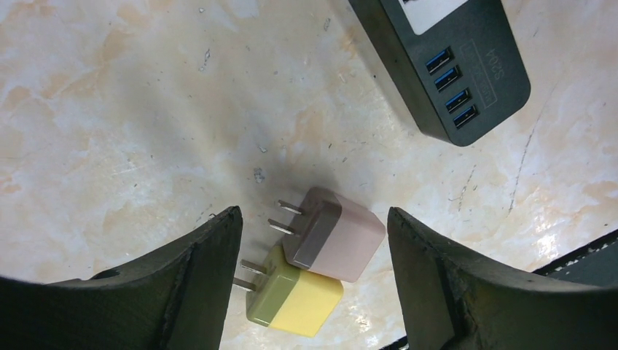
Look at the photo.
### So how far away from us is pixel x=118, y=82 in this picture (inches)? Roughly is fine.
6

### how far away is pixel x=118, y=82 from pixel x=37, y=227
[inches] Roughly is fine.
3

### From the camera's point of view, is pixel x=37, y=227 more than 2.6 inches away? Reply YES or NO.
YES

